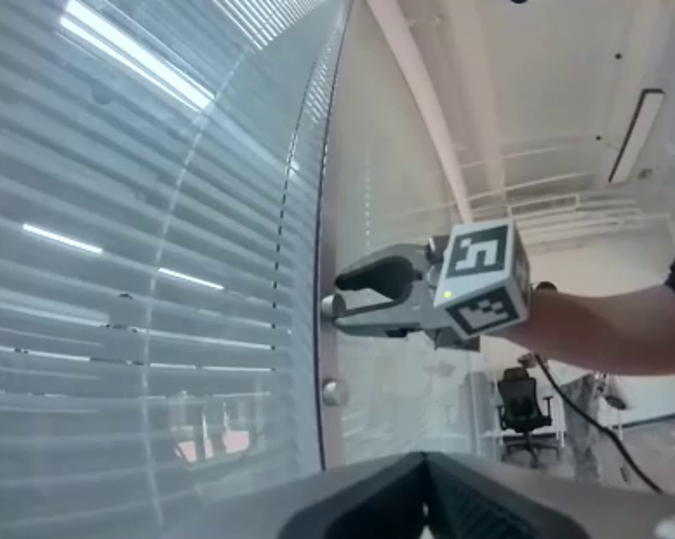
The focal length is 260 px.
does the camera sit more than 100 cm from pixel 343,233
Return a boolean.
False
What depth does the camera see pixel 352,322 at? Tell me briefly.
About 25.9 cm.
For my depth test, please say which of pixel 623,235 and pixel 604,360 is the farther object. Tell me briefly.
The farther one is pixel 623,235.
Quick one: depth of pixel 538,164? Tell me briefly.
Maybe 226.3 cm.
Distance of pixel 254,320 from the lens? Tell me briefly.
Around 25.4 cm.
